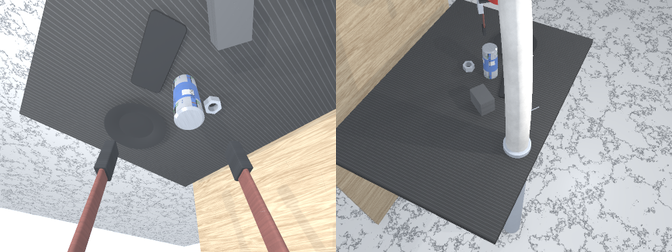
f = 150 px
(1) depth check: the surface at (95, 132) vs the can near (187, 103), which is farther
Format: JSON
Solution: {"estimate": "surface at (95, 132)"}
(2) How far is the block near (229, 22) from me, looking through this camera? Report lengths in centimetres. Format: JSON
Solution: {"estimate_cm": 22.9}
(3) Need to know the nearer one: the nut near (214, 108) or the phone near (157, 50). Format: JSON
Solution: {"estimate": "phone"}
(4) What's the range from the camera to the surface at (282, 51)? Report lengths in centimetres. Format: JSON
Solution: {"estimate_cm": 31.4}
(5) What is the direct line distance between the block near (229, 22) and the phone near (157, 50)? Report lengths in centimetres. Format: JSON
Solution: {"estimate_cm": 13.8}
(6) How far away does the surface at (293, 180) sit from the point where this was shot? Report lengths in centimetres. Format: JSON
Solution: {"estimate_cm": 45.6}
